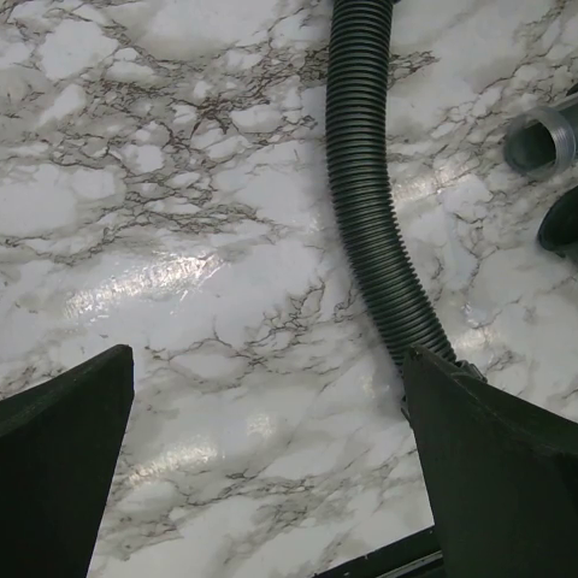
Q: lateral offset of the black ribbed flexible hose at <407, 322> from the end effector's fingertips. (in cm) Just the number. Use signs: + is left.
-9.5
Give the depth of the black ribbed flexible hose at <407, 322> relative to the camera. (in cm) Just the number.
35.1
